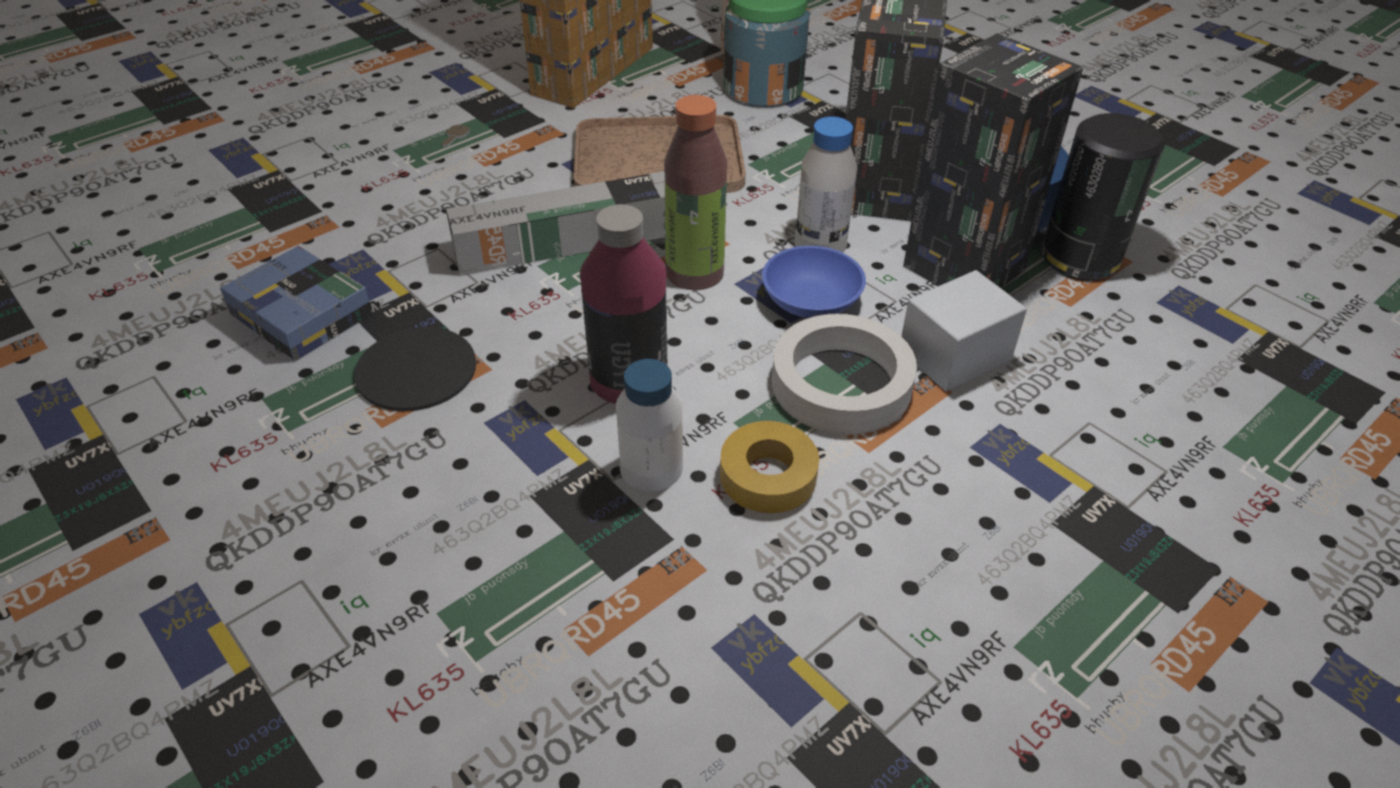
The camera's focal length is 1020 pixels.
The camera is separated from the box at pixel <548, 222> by 842 millimeters.
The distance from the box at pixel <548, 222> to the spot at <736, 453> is 283 millimeters.
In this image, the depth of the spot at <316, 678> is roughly 583 millimeters.
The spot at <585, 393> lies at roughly 751 millimeters from the camera.
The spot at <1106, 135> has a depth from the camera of 783 millimeters.
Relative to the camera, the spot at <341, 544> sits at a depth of 651 millimeters.
